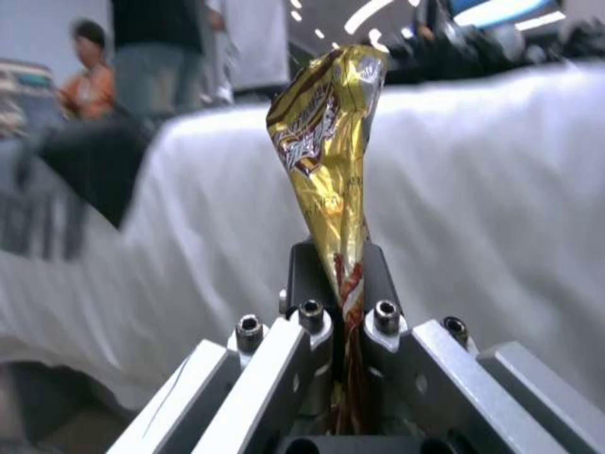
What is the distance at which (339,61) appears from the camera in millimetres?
118

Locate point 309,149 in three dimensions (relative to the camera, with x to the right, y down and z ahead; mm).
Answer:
(2, -22, 119)

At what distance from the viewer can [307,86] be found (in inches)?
4.88

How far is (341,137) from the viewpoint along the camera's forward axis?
0.12 metres

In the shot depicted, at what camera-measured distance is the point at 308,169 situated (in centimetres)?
11.8

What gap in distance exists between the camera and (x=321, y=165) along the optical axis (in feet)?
0.38

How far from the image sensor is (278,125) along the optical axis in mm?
129

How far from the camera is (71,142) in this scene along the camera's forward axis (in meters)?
0.38

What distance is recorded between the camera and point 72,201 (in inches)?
15.41

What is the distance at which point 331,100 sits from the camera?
119mm

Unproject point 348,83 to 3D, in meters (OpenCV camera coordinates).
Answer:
(0.016, -0.040, 0.116)
